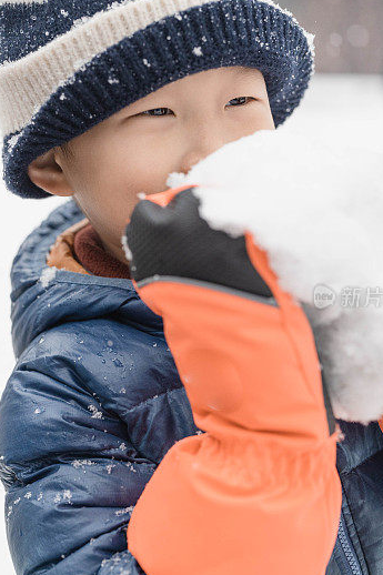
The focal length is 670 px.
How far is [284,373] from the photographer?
69 cm

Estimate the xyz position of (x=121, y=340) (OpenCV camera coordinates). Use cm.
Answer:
(-11, 8, 103)

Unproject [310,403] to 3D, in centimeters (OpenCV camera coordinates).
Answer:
(12, 12, 70)

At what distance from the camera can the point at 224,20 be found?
0.99 m

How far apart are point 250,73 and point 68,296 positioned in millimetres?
458

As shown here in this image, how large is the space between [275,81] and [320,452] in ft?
2.25

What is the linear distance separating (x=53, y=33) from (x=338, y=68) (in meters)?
7.31

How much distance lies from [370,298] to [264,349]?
122 millimetres

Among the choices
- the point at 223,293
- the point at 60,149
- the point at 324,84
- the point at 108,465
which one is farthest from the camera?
the point at 324,84

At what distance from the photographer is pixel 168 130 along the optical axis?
98 centimetres

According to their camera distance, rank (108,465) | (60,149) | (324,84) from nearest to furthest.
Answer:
(108,465)
(60,149)
(324,84)

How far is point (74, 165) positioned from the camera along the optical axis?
1.09m

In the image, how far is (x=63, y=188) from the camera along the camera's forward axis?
1.18m

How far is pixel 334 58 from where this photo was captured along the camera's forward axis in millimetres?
7800

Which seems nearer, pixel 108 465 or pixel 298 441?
pixel 298 441

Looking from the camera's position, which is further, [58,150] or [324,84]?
[324,84]

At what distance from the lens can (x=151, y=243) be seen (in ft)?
2.31

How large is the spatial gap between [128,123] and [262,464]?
1.79 feet

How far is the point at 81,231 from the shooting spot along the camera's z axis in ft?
4.25

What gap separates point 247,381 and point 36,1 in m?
0.70

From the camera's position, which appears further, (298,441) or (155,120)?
(155,120)

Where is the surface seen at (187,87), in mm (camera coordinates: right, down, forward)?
(-7, -295, 986)

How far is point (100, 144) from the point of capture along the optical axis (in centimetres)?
103
